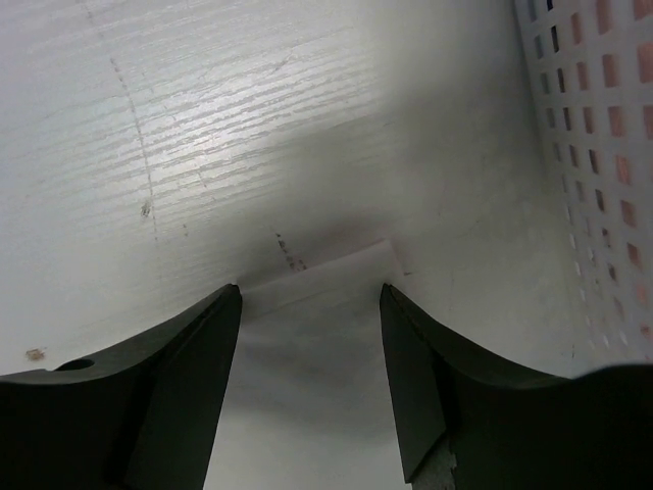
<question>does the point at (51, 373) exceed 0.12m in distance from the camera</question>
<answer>no</answer>
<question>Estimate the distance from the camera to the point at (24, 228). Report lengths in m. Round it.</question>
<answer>0.14m</answer>
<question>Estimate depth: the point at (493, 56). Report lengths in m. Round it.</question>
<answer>0.14m</answer>
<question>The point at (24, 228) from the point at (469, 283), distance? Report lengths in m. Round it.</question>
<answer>0.17m</answer>
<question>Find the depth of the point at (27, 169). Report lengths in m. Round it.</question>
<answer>0.14m</answer>
